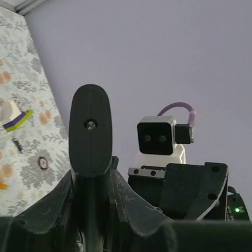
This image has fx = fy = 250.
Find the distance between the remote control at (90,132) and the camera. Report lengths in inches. I'd say 3.3 in.
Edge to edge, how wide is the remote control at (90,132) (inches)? Somewhere near 0.6 in.
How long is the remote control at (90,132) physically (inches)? Somewhere around 1.3 in.
